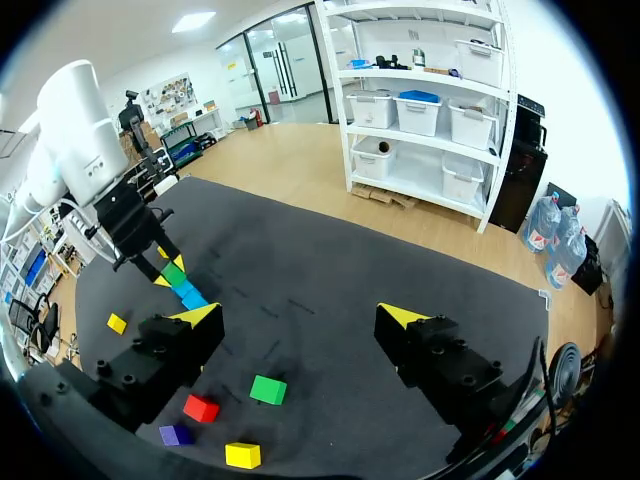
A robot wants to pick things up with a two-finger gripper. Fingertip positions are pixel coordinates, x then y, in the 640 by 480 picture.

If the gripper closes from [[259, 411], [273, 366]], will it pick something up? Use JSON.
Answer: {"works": true}

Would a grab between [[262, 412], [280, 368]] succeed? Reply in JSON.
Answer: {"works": true}

